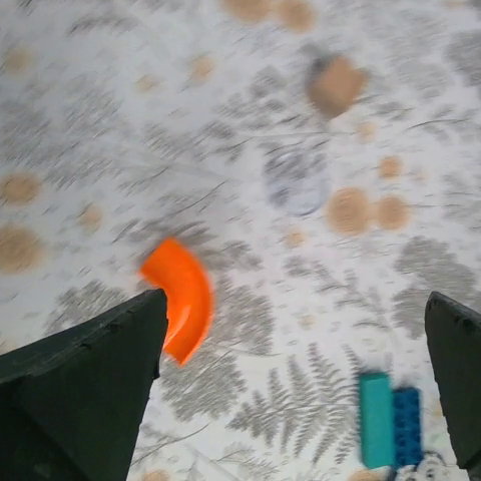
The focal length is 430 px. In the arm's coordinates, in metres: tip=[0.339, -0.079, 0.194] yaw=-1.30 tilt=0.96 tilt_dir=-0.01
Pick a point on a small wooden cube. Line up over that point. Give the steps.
Small wooden cube: at (336, 87)
Spot straight below the gripper: (209, 277)
Offset right in the picture ≈ 0.088 m
Offset up in the picture ≈ 0.140 m
Picture right, in the arm's axes = (cos(yaw), sin(yaw)) = (cos(-1.30), sin(-1.30)) = (0.267, -0.964)
Picture up, in the arm's axes = (-sin(yaw), cos(yaw)) = (0.964, 0.267)
Move = offset right × picture right + offset up × picture up = 0.088 × (0.267, -0.964) + 0.140 × (0.964, 0.267) = (0.158, -0.047) m
Target = tip + move = (0.339, -0.079) + (0.158, -0.047) = (0.497, -0.126) m
Length of the move = √(0.158² + (-0.047)²) = 0.165 m
Lined up before moving (within 0.02 m)? 0.165 ≥ 0.02, so no
